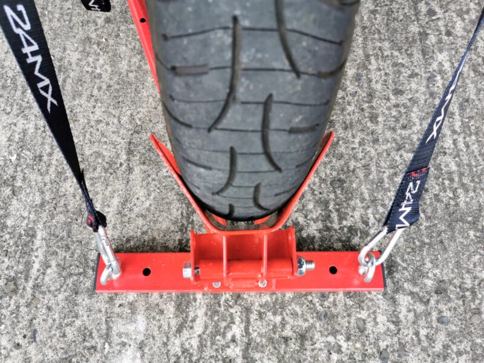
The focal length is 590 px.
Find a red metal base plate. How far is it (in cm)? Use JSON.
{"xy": [173, 281], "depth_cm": 84.3}
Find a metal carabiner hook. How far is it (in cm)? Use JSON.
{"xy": [107, 256], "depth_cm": 79.9}
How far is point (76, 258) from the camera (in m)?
0.89
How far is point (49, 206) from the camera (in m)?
0.93
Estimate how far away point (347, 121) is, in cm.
98.6
